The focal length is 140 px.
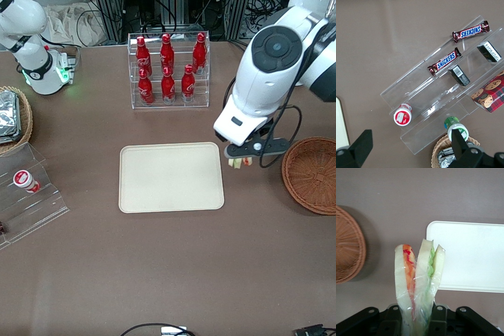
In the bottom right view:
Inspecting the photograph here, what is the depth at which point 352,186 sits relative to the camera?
48.8 cm

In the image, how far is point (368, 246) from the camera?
0.533 metres

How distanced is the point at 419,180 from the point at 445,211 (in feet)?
0.443

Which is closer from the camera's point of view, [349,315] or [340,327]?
[340,327]

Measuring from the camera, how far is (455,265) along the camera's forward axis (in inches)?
20.11

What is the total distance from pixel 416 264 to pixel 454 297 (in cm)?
46.3

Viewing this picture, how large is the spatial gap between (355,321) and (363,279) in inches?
19.93

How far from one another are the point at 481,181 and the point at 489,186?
3.4 cm

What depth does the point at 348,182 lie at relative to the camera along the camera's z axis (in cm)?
48.6

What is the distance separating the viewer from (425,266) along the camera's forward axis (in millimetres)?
142

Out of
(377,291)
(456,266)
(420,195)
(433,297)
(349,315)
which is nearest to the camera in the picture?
(433,297)

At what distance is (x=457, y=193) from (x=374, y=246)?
358 mm

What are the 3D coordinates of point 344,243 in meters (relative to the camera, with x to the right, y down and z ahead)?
(-0.280, -0.030, 0.524)

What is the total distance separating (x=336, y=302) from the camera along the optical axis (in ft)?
2.001

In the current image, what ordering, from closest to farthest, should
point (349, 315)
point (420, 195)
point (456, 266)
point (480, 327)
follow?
1. point (480, 327)
2. point (420, 195)
3. point (456, 266)
4. point (349, 315)

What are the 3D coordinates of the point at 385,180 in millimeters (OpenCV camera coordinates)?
(-115, -244, 471)

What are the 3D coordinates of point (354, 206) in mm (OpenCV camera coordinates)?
(-233, -164, 503)

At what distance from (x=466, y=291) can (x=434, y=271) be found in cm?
44.8

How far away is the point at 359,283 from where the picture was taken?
0.575 m

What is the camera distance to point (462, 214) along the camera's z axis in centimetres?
46.9

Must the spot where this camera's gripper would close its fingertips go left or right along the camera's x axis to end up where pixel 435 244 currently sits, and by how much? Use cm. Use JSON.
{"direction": "right", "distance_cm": 5.7}

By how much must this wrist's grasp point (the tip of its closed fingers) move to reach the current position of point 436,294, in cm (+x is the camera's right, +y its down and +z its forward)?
(6.8, 12.1, 39.1)

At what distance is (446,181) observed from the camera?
0.451m

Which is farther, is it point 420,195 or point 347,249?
point 347,249

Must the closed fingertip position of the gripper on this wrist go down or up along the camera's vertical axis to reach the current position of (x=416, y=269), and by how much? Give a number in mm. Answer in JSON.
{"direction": "up", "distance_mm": 37}

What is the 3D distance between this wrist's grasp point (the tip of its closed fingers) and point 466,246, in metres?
0.376
